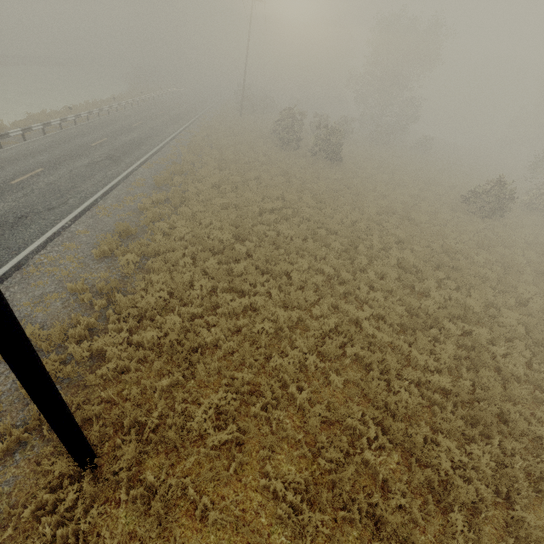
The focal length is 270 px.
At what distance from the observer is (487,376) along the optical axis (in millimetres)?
7484

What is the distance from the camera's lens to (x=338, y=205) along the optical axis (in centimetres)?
1703

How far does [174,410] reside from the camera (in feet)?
20.4

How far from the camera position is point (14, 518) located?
14.2 ft

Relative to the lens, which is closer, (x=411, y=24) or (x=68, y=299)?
(x=68, y=299)

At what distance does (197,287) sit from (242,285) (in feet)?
5.05

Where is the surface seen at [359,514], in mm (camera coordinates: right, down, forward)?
(1668, 4600, 5156)

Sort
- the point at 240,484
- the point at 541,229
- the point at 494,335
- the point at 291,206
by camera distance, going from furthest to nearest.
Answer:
1. the point at 541,229
2. the point at 291,206
3. the point at 494,335
4. the point at 240,484

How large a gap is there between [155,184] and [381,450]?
15625 mm

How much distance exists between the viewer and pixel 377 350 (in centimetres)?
828

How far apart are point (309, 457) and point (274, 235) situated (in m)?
9.04

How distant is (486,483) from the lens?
5.73 meters

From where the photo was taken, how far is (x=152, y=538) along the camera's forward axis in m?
4.56

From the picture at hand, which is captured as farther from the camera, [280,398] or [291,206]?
[291,206]

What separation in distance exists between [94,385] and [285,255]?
24.3 feet

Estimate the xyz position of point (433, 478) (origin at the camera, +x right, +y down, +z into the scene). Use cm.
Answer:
(334, 430, 564)

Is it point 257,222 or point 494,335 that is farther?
point 257,222

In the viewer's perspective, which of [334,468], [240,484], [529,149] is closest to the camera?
[240,484]

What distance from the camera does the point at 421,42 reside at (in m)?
31.9

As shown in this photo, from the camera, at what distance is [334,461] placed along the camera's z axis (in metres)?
5.59

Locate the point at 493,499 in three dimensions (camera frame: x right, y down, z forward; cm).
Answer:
(449, 461, 551)
